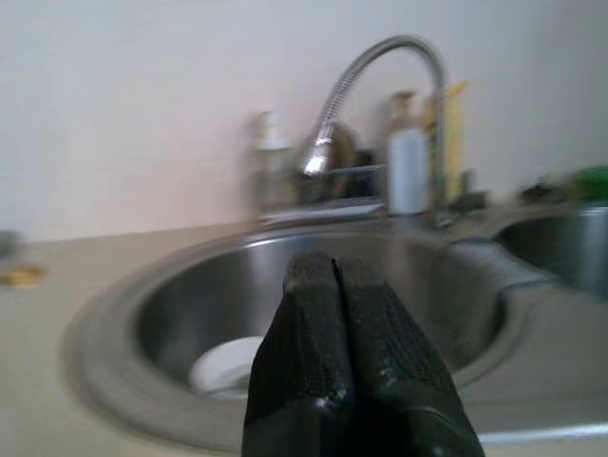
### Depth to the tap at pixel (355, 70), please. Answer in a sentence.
From the lens, the tap at pixel (355, 70) is about 0.423 m away.

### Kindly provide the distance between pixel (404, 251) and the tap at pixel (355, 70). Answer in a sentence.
A string stretched from pixel (404, 251) to the tap at pixel (355, 70) would measure 0.236 m.

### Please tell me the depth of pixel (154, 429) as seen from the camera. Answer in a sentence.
The picture puts pixel (154, 429) at a depth of 0.213 m.

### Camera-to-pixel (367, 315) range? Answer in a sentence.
Looking through the camera, pixel (367, 315) is about 0.068 m away.

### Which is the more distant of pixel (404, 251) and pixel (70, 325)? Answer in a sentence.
In this photo, of pixel (404, 251) and pixel (70, 325), the more distant one is pixel (404, 251).

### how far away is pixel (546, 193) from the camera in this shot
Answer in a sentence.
From where the picture was taken, pixel (546, 193) is about 0.624 m away.

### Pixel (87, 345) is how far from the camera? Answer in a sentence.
Pixel (87, 345) has a depth from the camera of 0.307 m.

